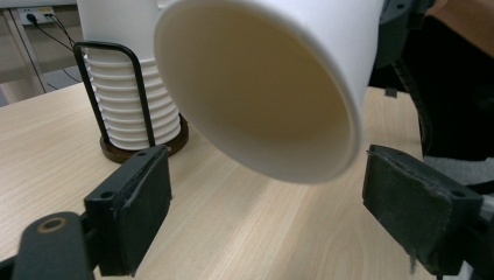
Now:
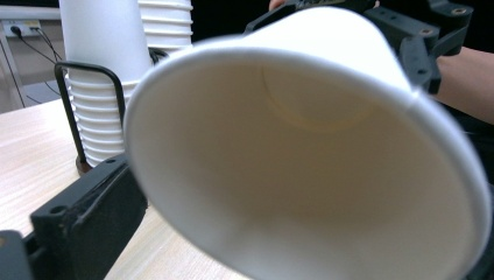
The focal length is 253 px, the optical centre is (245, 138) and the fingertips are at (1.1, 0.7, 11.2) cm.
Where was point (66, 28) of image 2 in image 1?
[82, 7]
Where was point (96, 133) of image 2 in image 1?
[117, 112]
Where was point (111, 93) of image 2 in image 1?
[129, 72]
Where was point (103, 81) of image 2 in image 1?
[120, 59]
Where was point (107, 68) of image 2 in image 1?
[124, 45]
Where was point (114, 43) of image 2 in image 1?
[129, 20]
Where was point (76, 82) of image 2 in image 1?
[95, 61]
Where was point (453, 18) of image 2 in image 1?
out of view
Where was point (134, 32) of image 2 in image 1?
[146, 9]
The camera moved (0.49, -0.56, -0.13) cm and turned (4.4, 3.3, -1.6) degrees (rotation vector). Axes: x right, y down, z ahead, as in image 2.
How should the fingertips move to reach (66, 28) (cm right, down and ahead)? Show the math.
Same point in image 1: (82, 7)
Lens distortion: small
Corrected for the turn = (82, 7) rotated by (-4.4, -3.3, 1.6) degrees = (71, 22)
Disparity in y = 22 - 28 = -6 px, too small to triangulate
Depth ≈ 21.8 cm
Right of the camera ≈ -15.6 cm
Down from the camera ≈ -9.6 cm
From the fingertips = (right, down, depth) - fingertips = (-15.6, -9.6, 21.8) - (1.1, 0.7, 11.2) = (-16.7, -10.3, 10.6) cm
If I closed now, would that point be between the fingertips? no
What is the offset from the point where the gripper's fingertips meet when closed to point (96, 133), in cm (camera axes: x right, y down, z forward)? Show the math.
Same point in image 1: (117, 112)
Lens distortion: small
Corrected for the turn = (117, 112) rotated by (-4.4, -3.3, 1.6) degrees = (99, 127)
Disparity in y = 127 - 133 = -6 px, too small to triangulate
Depth ≈ 24.9 cm
Right of the camera ≈ -14.9 cm
Down from the camera ≈ -0.5 cm
From the fingertips = (right, down, depth) - fingertips = (-14.9, -0.5, 24.9) - (1.1, 0.7, 11.2) = (-16.0, -1.2, 13.7) cm
If I closed now, would that point be between the fingertips? no
